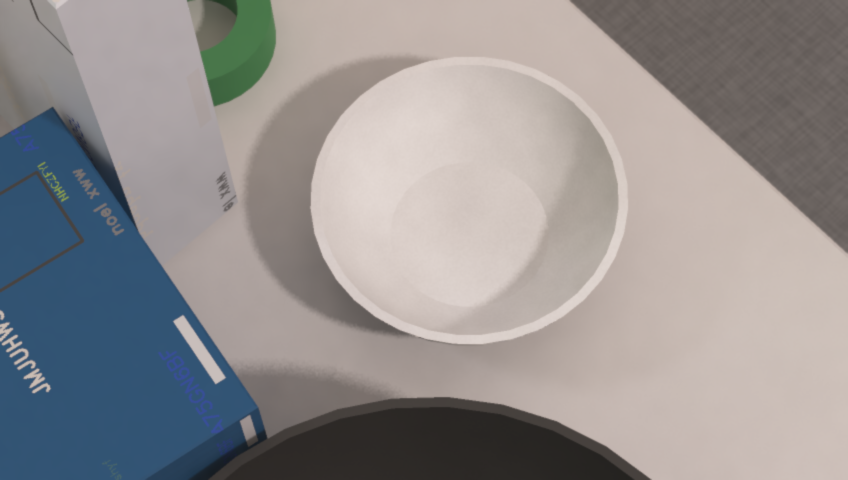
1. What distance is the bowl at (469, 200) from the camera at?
I'd say 686 mm.
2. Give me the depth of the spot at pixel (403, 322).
It's roughly 637 mm from the lens.
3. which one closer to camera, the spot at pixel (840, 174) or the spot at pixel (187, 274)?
I'd say the spot at pixel (187, 274).
